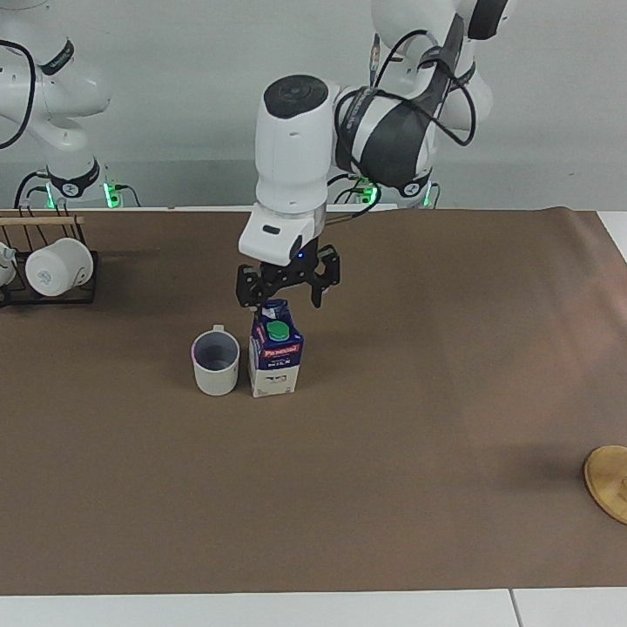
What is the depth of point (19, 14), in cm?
95.0
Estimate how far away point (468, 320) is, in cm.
107.3
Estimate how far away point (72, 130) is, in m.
1.20
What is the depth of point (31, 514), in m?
0.84
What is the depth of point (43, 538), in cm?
82.0
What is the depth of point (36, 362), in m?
1.00
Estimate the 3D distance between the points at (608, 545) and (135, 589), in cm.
72.9
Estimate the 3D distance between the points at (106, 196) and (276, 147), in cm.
87.9
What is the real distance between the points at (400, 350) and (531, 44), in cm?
118.0
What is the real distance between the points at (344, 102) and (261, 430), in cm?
55.4
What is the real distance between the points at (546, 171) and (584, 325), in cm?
116.7
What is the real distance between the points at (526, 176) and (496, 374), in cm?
133.9
